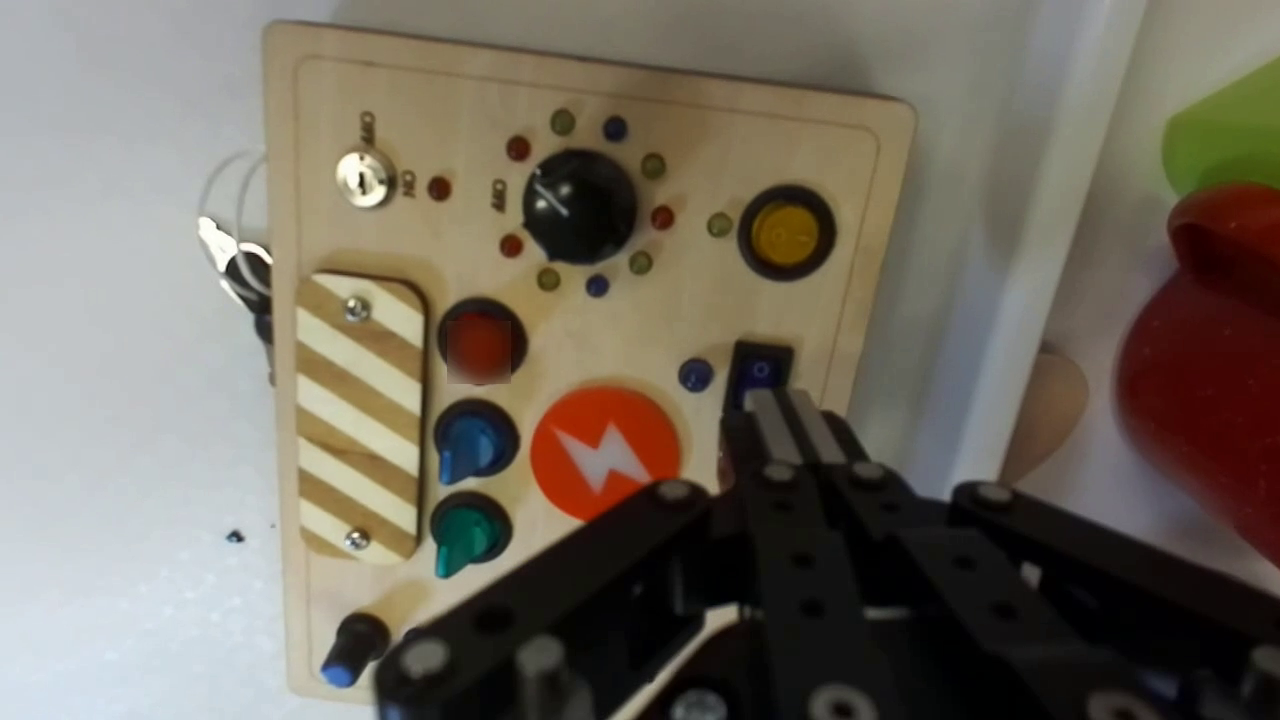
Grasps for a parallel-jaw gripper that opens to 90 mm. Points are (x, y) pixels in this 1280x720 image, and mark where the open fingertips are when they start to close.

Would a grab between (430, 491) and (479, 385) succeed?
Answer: Yes

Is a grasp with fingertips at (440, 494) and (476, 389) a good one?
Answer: Yes

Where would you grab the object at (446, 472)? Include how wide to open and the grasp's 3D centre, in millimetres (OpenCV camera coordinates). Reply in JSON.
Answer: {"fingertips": [[450, 498], [488, 392]], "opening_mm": 33, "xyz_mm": [-45, 23, 192]}

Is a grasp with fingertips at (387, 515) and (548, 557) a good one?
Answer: Yes

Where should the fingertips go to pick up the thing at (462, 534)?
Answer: [[387, 516], [545, 570]]

